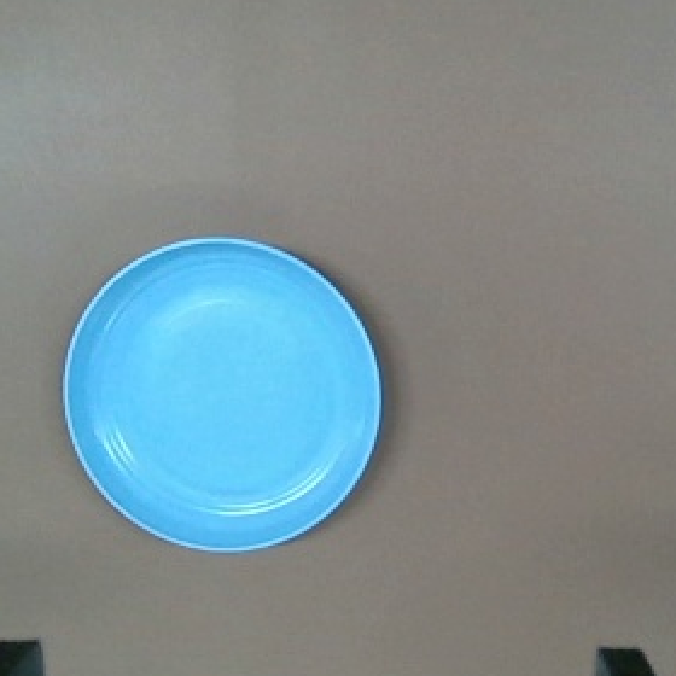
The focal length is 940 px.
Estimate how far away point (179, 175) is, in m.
0.587
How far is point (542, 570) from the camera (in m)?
0.609
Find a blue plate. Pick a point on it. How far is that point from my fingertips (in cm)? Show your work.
Where the fingertips would meet: at (328, 670), depth ≈ 16.4 cm
Blue plate: at (220, 385), depth ≈ 59.9 cm
Forward = object depth − fingertip depth = 59.9 − 16.4 = 43.5 cm
Right of the fingertips ≈ -9.7 cm
Down from the fingertips ≈ -2.4 cm
Straight-line distance = √(forward² + right² + down²) = √(43.5² + (-9.7)² + (-2.4)²) = 44.6 cm
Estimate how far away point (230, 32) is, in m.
0.575
